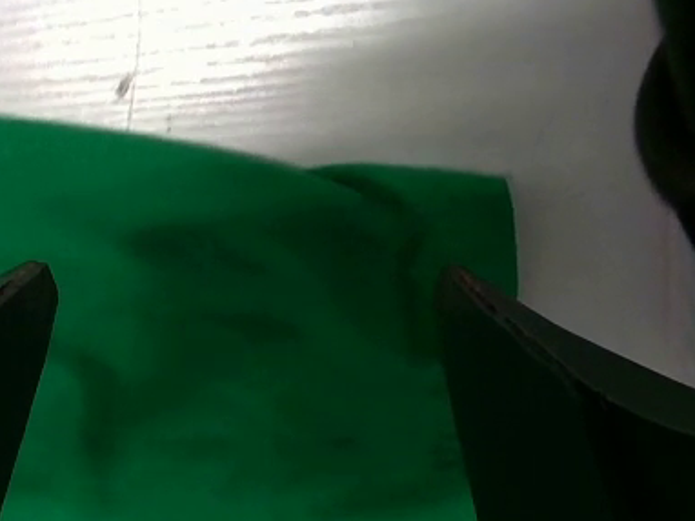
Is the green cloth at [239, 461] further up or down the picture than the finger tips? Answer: down
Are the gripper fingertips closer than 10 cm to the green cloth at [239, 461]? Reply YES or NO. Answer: YES
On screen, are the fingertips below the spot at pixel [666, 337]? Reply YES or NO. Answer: NO
